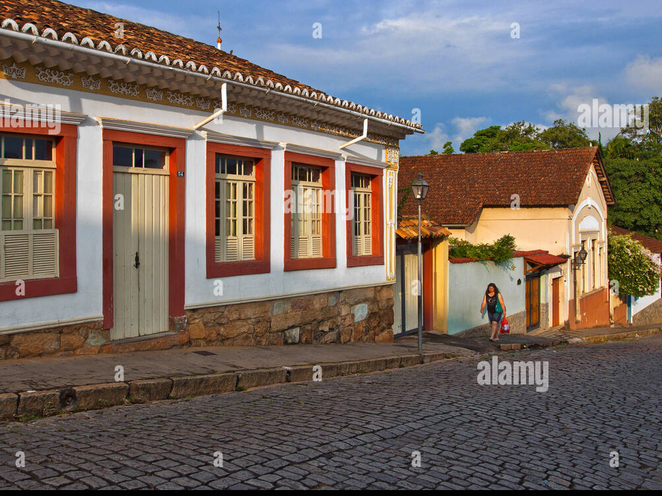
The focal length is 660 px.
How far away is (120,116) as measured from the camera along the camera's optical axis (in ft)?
26.4

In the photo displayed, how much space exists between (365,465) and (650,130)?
44.6 metres

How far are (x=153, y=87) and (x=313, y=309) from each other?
4.58 m

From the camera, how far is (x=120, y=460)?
4557mm

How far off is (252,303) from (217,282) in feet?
2.58

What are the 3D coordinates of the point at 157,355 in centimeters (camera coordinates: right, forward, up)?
(-216, 819, -133)

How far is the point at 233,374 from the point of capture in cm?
758

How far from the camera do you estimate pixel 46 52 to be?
6.96m

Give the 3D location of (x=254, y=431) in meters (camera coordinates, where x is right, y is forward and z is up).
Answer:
(-0.65, 5.59, -1.54)

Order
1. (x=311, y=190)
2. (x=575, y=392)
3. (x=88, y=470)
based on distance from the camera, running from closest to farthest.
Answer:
(x=88, y=470) < (x=575, y=392) < (x=311, y=190)

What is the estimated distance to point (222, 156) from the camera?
9.64 metres

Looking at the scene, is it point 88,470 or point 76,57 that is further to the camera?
point 76,57

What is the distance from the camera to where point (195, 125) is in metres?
8.95

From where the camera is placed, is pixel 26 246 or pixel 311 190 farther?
pixel 311 190

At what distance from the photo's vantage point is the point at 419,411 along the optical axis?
6.76 metres

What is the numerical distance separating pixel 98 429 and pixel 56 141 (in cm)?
363

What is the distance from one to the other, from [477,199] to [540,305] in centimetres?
413

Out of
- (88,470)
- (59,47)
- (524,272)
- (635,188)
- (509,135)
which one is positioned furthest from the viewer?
(509,135)

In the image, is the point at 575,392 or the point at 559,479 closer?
the point at 559,479

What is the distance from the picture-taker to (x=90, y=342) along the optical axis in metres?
7.81

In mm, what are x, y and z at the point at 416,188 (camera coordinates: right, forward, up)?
(1533, 11832, 1071)

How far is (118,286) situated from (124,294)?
5.4 inches

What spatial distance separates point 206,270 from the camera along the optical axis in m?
9.14
